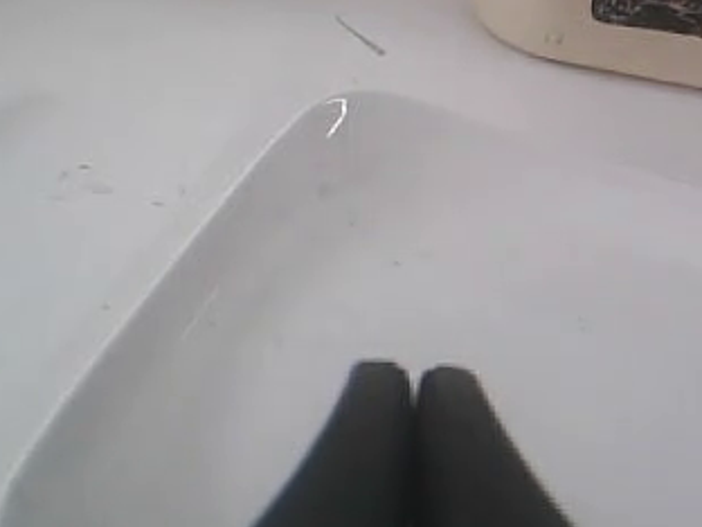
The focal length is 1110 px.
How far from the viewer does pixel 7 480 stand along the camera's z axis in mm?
308

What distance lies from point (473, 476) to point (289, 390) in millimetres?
252

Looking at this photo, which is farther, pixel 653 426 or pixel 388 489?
pixel 653 426

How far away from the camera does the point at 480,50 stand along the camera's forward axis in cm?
50.2

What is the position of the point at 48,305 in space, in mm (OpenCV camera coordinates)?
(-96, 13, 363)

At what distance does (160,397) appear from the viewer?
1.109ft

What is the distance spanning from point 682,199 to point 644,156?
40 millimetres

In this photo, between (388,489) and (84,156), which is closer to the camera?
(388,489)

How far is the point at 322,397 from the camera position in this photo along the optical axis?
34.0 cm

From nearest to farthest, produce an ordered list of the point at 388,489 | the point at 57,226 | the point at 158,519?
the point at 388,489 < the point at 158,519 < the point at 57,226

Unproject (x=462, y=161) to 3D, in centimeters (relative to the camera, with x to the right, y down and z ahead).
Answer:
(4.3, -4.0, 42.7)

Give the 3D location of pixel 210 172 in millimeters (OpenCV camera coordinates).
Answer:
(-53, -34, 419)

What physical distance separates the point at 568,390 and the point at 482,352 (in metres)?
0.029

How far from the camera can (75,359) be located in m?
0.347

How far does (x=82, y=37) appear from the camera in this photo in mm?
486

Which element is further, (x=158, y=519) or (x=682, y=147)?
(x=682, y=147)

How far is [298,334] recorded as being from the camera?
14.14 inches

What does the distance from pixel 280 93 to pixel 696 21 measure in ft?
0.590

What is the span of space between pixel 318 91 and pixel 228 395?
17.1 cm

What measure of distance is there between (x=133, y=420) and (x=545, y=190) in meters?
0.176

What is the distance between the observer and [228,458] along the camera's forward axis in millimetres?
323

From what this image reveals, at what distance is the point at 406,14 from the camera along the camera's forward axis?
20.56 inches

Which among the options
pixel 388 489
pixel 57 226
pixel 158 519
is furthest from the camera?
pixel 57 226
